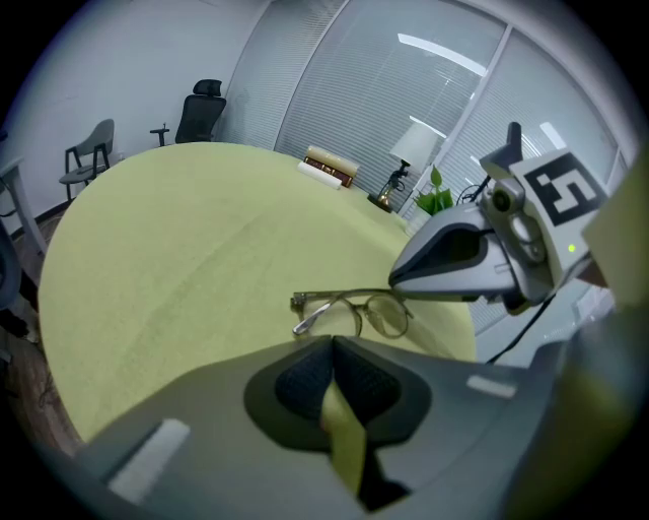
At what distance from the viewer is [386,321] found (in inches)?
6.25

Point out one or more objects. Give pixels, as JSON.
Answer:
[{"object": "glasses", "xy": [354, 311]}]

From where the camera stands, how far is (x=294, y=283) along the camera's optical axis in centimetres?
14.7

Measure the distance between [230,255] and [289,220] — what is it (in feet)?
0.362

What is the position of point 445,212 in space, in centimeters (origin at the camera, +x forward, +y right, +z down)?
(12.5, 11.5, -4.5)

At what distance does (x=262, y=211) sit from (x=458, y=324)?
40.5 centimetres

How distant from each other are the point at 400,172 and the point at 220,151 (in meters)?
0.667

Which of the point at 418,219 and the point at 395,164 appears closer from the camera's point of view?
the point at 418,219

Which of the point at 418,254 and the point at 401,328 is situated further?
the point at 401,328

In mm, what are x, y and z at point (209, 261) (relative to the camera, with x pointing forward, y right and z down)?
(122, -111, 3)

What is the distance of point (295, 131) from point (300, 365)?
1.315 metres

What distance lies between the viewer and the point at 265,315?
113mm

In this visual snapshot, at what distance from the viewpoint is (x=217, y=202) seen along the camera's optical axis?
18.6cm

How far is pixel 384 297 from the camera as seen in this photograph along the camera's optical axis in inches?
7.29

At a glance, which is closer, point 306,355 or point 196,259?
point 306,355

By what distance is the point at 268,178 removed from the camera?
0.329m

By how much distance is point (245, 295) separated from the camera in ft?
0.386

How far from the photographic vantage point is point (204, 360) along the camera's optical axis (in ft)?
0.235
